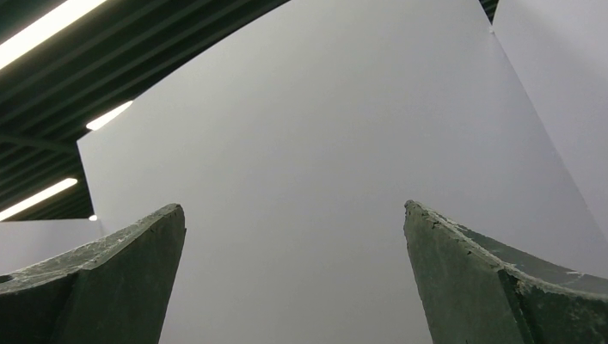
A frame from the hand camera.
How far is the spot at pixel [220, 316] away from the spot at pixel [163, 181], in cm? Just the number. 39.4
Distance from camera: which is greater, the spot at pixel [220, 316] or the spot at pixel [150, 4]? spot at pixel [150, 4]
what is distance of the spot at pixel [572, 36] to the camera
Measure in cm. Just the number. 54.3
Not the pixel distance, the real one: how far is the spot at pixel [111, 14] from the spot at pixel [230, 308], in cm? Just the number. 167.4
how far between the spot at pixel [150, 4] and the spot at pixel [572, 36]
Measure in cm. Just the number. 183.5
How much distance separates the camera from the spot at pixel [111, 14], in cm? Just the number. 185.6
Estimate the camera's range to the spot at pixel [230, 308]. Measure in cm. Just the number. 93.7
